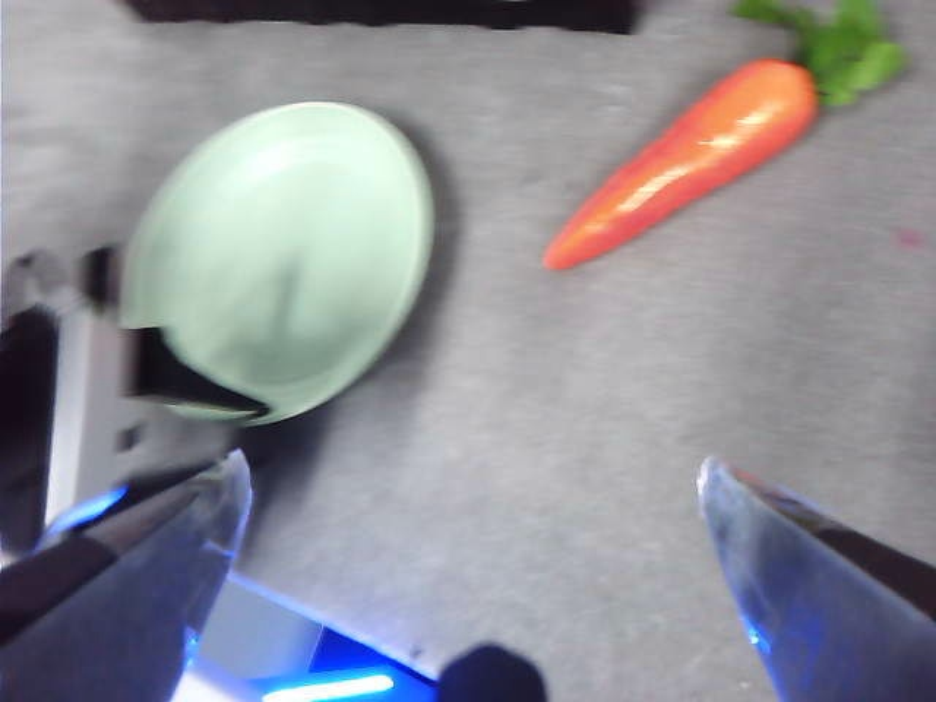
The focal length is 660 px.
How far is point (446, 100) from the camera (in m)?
0.403
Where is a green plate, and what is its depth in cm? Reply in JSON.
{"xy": [280, 249], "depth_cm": 41.0}
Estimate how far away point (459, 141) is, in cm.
39.1
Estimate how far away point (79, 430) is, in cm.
23.7
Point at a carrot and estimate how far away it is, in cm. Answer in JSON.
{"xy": [688, 146], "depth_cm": 30.9}
